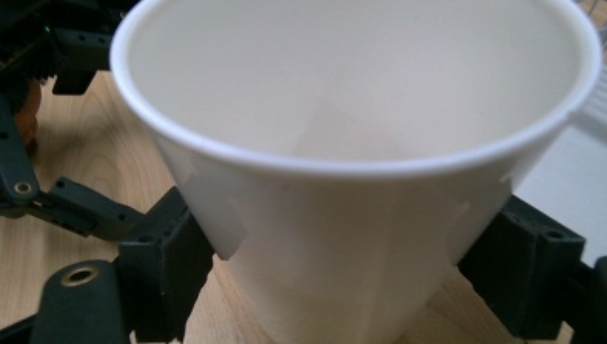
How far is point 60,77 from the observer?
0.643 ft

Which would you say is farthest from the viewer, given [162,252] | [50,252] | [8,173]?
[50,252]

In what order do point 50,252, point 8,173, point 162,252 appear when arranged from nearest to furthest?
point 162,252 → point 8,173 → point 50,252

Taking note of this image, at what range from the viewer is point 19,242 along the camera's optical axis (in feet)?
0.539

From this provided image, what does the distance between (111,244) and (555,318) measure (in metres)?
0.173

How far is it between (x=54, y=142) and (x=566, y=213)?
28.6cm

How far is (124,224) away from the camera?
0.482 feet

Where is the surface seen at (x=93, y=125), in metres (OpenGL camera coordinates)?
(-0.141, 0.031, -0.223)

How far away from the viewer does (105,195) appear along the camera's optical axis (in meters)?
0.183

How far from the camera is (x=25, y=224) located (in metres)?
0.171

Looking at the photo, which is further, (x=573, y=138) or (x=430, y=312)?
(x=573, y=138)

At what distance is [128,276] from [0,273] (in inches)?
5.56

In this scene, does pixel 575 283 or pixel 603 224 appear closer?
pixel 575 283

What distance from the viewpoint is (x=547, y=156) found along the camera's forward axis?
16.8 centimetres

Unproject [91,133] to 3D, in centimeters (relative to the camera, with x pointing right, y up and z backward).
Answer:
(-13.9, 2.5, -21.8)

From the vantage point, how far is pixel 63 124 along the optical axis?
0.740 feet

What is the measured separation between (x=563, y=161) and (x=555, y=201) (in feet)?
0.095

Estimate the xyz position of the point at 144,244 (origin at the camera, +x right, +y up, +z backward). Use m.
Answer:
(-0.030, -0.014, -0.063)

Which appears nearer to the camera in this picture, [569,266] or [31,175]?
[569,266]

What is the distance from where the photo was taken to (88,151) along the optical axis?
0.678 ft

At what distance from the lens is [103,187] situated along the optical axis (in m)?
0.186
